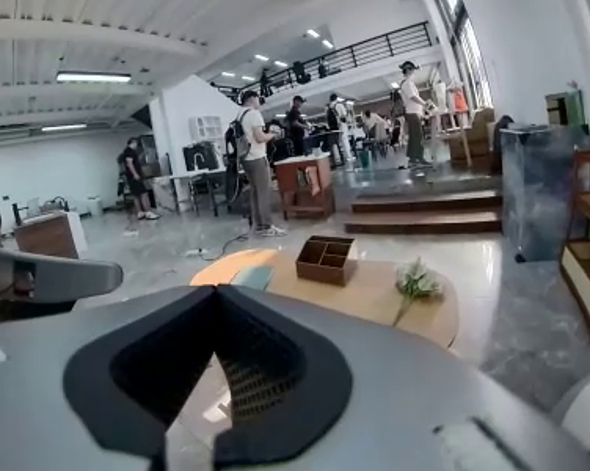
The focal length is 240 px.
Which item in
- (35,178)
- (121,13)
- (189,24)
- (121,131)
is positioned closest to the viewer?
(121,13)

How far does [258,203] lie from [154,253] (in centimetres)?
133.2

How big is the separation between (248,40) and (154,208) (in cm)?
359.6

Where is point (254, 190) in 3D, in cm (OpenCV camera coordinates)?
(-41.1, -46.5, 247.4)

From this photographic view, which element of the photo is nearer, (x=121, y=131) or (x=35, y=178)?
(x=35, y=178)

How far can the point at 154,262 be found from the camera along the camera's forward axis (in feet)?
7.184

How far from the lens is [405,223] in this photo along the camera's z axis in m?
2.217

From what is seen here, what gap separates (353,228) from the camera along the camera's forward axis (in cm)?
244.1

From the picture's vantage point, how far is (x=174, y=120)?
3860mm

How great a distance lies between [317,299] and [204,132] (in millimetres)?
4858

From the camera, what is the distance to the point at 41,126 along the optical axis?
2580mm

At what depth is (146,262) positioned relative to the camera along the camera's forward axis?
220.4 cm

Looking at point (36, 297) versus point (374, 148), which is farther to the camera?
point (374, 148)

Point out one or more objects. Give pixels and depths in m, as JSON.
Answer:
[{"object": "table", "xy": [356, 299], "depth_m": 0.815}]

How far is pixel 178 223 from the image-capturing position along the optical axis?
3.475m

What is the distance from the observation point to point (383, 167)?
405.5 cm

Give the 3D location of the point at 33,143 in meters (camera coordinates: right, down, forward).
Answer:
(-5.011, -1.504, 2.539)

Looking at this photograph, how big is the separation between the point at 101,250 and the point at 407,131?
15.203 feet
